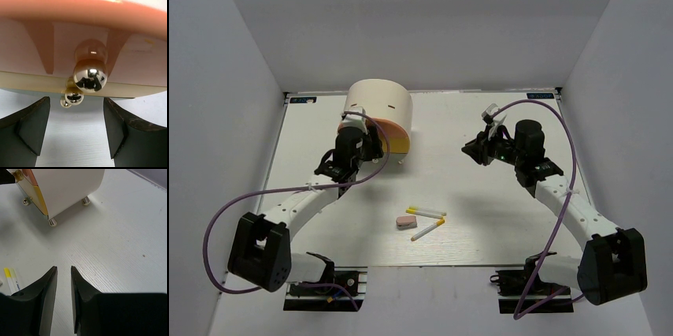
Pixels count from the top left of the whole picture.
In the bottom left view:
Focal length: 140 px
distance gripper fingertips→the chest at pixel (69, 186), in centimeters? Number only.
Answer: 21
